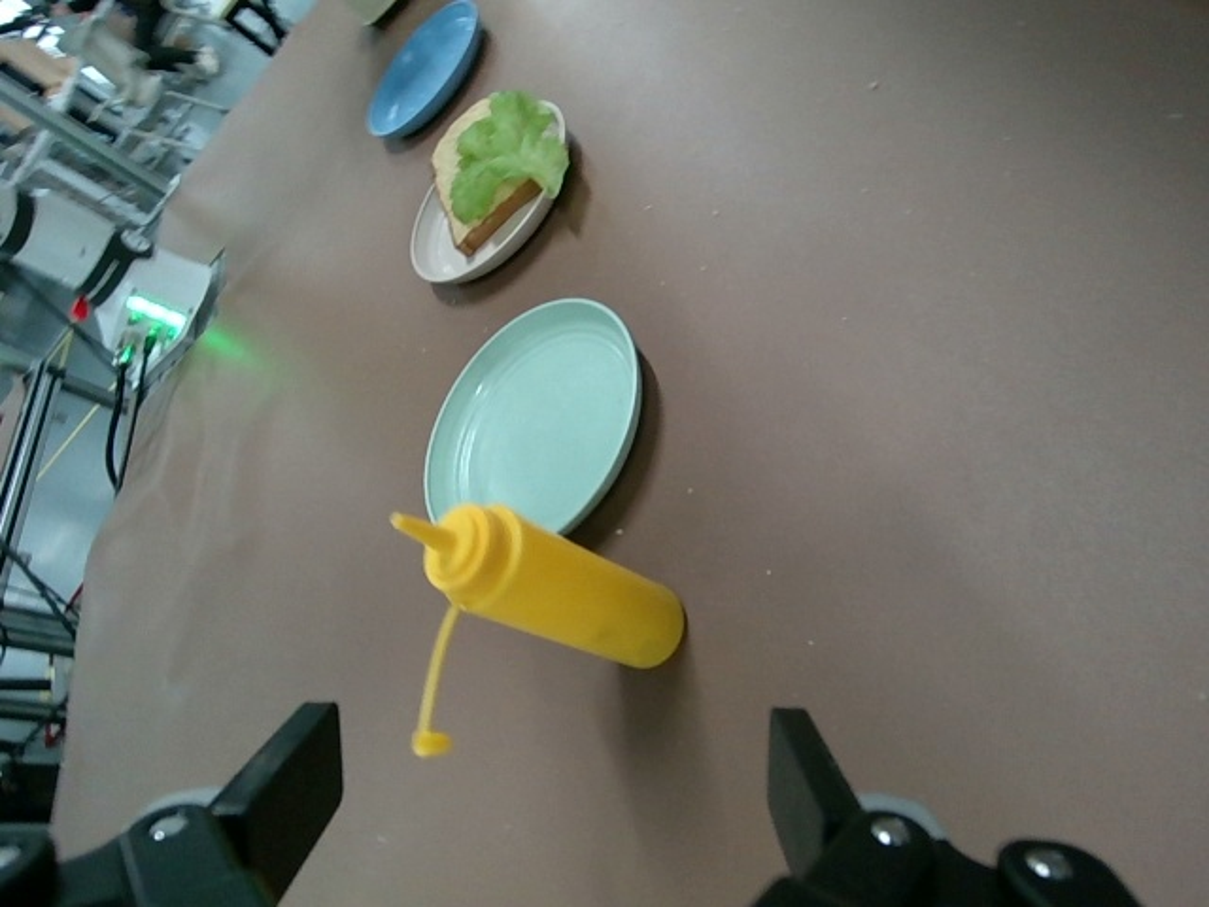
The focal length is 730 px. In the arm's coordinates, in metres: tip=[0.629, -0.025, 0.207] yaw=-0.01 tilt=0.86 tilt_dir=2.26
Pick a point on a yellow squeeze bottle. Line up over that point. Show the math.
Yellow squeeze bottle: pixel (505, 571)
Spot straight below the gripper: (876, 780)
Offset right in the picture ≈ -0.099 m
Offset up in the picture ≈ 0.080 m
Picture right, in the arm's axes = (cos(yaw), sin(yaw)) = (cos(-0.01), sin(-0.01)) = (1.000, -0.010)
Picture up, in the arm's axes = (-sin(yaw), cos(yaw)) = (0.010, 1.000)
Move = offset right × picture right + offset up × picture up = -0.099 × (1.000, -0.010) + 0.080 × (0.010, 1.000) = (-0.098, 0.081) m
Target = tip + move = (0.629, -0.025) + (-0.098, 0.081) = (0.531, 0.056) m
Length of the move = √((-0.098)² + 0.081²) = 0.127 m
Already lined up (within 0.02 m)? 0.127 ≥ 0.02, so no
